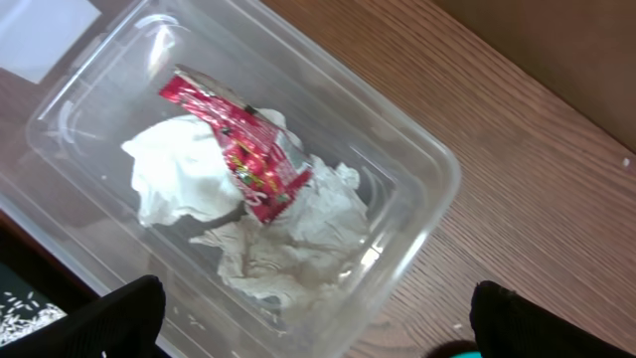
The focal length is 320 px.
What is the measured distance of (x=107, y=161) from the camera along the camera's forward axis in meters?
0.290

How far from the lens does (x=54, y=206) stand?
0.285 meters

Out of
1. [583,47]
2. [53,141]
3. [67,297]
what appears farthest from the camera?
[53,141]

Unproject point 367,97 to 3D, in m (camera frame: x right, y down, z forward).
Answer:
(0.028, -0.048, 0.190)

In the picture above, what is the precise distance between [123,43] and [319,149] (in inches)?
8.29

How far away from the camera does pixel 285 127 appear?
0.291 metres

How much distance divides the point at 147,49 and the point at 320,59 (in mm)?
200

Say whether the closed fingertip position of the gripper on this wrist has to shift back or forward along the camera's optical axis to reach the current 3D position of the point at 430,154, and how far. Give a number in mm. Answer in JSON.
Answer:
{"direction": "forward", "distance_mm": 94}

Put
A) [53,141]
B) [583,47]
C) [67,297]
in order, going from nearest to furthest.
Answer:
[583,47], [67,297], [53,141]

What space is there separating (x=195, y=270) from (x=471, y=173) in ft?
0.850

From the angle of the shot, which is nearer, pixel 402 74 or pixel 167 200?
pixel 167 200

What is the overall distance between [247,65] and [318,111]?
0.079 metres

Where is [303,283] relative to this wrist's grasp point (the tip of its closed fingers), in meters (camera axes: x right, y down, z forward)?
(-0.011, 0.048, 0.159)

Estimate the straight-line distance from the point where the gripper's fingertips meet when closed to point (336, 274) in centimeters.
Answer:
16.6

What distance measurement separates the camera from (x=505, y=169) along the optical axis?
29.0 centimetres

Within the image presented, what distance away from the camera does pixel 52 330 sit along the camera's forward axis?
6.2 cm

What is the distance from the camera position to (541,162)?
0.953ft

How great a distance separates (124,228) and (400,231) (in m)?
0.244

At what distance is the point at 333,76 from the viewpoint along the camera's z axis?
201 mm

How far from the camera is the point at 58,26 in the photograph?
0.256 meters

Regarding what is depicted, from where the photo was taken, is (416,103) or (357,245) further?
(416,103)

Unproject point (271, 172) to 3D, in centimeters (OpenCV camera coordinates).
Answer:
(-3.6, -0.6, 24.7)

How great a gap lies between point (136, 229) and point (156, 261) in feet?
0.109

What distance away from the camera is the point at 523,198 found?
28.7 cm

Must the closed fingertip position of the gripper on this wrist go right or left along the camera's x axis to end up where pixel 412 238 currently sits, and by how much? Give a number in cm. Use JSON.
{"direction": "right", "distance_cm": 5.5}

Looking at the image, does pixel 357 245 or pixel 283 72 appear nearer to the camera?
pixel 357 245

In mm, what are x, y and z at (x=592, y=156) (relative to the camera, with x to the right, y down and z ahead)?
(249, -21, 291)
